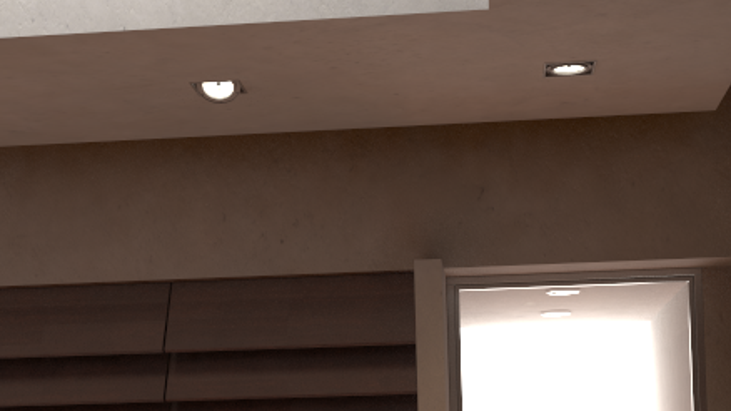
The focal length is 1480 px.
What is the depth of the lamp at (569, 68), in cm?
477.0
